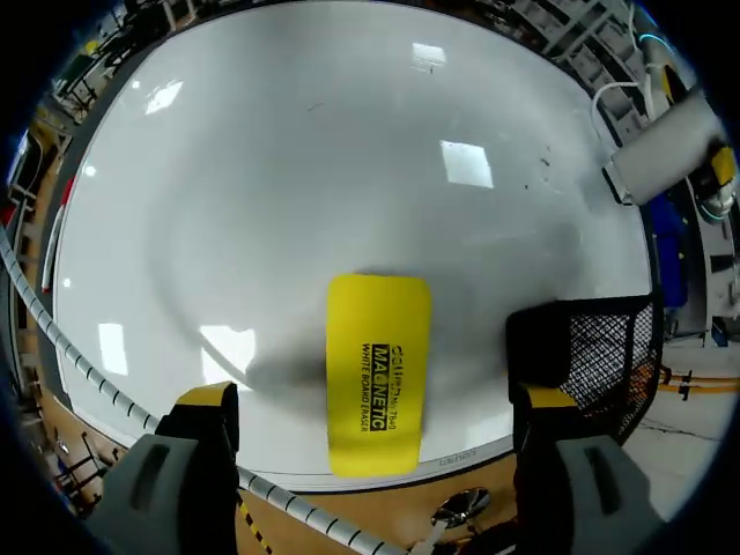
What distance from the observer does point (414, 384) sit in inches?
4.43

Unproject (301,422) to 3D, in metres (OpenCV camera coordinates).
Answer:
(-0.045, 0.084, 0.125)

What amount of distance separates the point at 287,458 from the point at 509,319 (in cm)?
17.7

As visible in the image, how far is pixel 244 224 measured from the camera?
0.429ft

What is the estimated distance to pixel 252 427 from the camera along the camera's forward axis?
119mm

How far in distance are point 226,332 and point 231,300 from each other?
0.02 m

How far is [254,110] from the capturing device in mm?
138

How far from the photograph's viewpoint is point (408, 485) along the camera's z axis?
134 mm

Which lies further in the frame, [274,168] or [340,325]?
[274,168]

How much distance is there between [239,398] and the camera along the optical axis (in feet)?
0.39

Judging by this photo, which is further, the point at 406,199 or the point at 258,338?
the point at 406,199

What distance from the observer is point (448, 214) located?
152 mm

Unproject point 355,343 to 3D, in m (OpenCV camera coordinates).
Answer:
(-0.010, 0.028, 0.110)

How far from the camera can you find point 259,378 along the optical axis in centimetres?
12.4

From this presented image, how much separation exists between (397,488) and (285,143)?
0.26 m

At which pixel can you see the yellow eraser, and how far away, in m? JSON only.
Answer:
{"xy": [375, 346], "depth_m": 0.111}

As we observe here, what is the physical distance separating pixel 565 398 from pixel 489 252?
112 millimetres

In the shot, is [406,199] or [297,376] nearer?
[297,376]
